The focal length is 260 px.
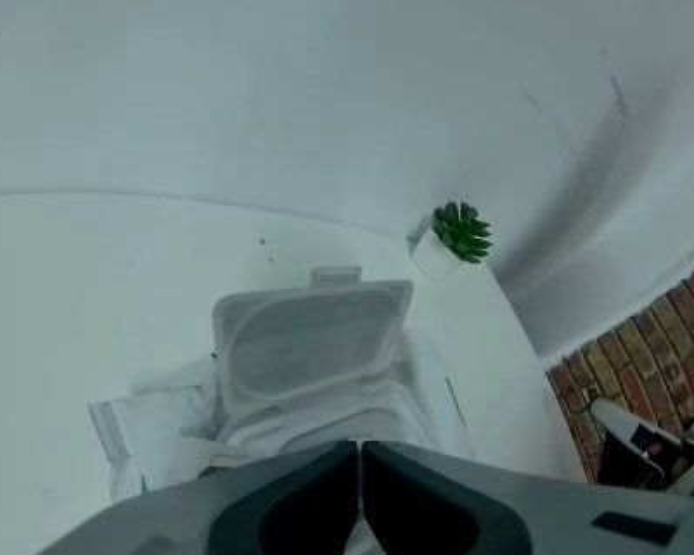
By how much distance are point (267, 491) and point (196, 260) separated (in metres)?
0.157

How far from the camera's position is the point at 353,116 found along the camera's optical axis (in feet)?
0.615

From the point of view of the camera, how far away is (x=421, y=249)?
0.278 meters

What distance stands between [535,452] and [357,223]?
0.313 m

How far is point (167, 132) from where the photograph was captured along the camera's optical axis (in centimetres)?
15.3

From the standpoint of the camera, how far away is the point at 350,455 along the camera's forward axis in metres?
0.085

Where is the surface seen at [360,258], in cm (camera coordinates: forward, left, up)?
(25.2, -1.3, 1.9)

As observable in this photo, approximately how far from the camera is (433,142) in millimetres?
220

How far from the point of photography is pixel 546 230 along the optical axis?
15.02 inches

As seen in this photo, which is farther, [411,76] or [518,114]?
[518,114]

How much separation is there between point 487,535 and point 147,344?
0.169 meters

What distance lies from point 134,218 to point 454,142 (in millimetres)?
273

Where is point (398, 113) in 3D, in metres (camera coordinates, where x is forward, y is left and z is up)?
(0.192, -0.040, 0.131)

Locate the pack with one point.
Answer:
(296, 419)

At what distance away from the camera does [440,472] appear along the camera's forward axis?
68 mm

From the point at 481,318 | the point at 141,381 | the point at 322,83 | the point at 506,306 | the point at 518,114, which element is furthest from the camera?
the point at 506,306

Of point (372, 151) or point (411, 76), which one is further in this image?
point (372, 151)

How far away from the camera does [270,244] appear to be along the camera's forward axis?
0.210m
